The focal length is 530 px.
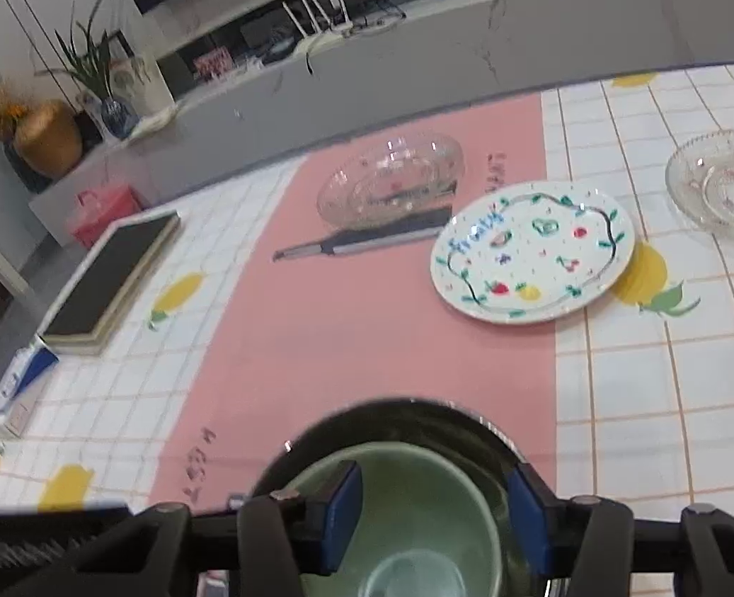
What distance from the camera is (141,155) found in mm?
1817

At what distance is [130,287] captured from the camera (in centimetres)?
57.6

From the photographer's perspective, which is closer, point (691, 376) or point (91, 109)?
point (691, 376)

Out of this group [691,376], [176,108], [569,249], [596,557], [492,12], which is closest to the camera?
[596,557]

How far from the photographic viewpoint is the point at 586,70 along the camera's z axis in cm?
132.1

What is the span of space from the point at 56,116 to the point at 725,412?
240.7 cm

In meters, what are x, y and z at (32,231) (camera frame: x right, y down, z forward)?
(-1.692, -0.368, 2.270)

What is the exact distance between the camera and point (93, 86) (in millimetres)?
1755

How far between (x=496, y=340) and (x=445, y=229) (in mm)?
113

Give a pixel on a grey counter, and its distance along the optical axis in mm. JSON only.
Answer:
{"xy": [516, 27], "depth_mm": 1287}

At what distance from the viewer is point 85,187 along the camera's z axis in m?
1.97

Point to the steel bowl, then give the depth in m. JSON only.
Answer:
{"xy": [403, 413], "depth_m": 0.188}

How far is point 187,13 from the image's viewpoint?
1.64m

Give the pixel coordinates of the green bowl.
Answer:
(424,508)

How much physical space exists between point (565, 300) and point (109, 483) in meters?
0.38

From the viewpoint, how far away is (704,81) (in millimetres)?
433

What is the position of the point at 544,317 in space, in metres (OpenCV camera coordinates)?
(0.104, 0.010, 0.299)

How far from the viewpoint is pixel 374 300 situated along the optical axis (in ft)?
1.29

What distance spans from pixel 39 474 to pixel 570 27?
1.50 metres

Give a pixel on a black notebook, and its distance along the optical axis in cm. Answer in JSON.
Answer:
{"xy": [115, 270], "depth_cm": 60.4}

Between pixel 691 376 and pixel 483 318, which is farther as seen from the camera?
pixel 483 318
